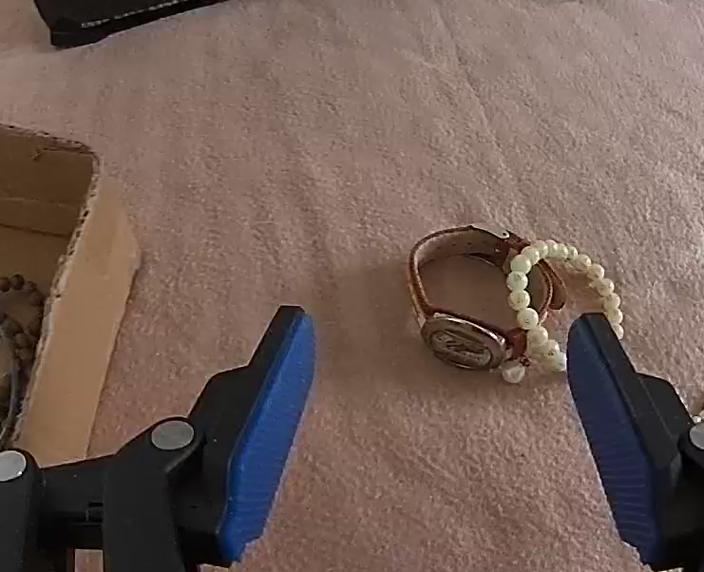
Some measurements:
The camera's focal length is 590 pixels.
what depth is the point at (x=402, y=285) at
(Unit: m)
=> Approximately 0.240 m.
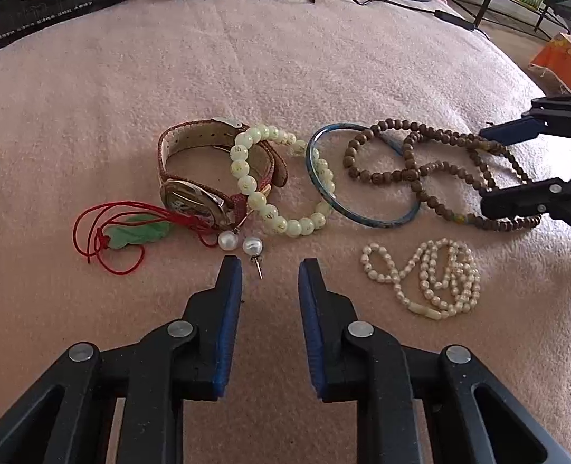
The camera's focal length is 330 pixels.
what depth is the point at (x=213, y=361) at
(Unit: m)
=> Approximately 0.073 m.
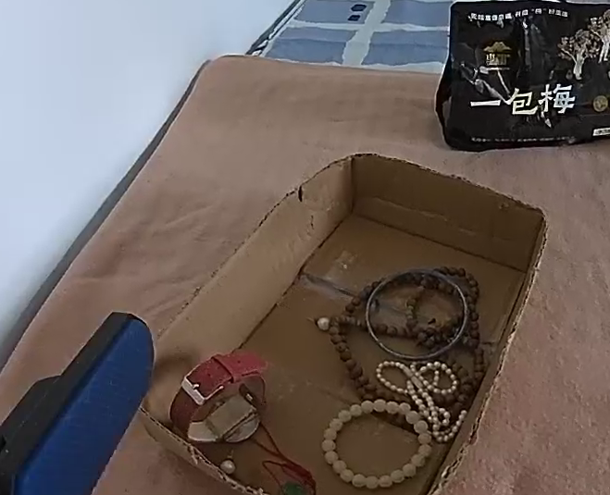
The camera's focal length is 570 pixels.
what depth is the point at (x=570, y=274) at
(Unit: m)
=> Approximately 0.410 m.
